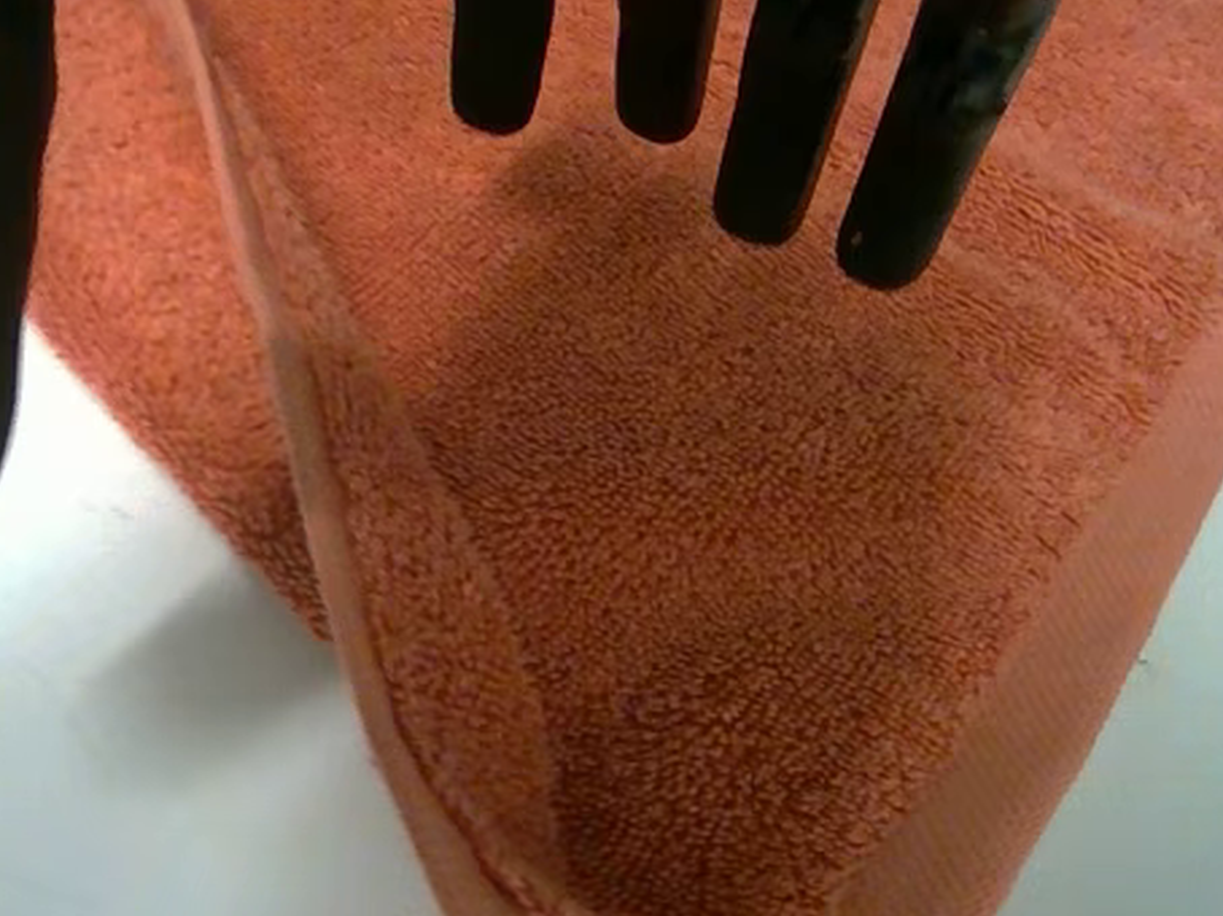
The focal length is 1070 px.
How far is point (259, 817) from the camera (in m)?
0.156
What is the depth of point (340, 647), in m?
0.166
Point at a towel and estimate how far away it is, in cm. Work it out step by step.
Location: (750, 443)
Endpoints: (166, 464), (1222, 478)
Span in pixels = √((1222 − 166)² + (478 − 464)²) = 1056 px
Real span ≈ 18.9 cm
Distance from the camera = focal length × real span / span in pixels = 1070 × 18.9 / 1056 = 19.2 cm
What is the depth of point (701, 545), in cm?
17.9
